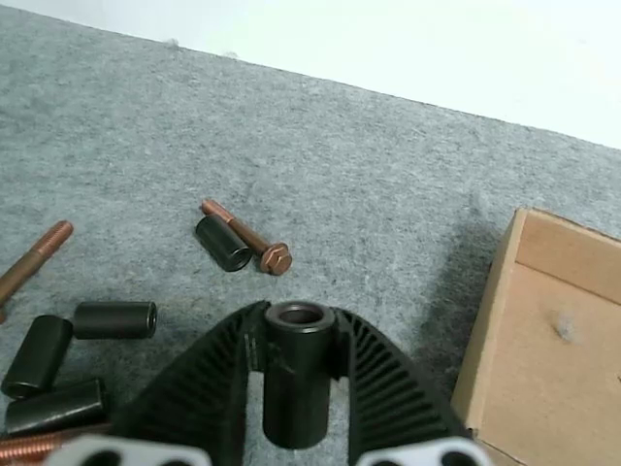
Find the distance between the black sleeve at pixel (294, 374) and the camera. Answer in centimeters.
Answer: 11.4 centimeters
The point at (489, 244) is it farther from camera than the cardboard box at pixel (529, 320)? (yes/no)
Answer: yes
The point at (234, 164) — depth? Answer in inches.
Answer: 12.5 inches
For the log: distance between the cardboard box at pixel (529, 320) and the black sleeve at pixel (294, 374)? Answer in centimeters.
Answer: 18.5 centimeters
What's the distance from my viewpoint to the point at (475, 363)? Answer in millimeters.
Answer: 186 millimeters
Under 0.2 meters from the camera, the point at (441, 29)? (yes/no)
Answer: no
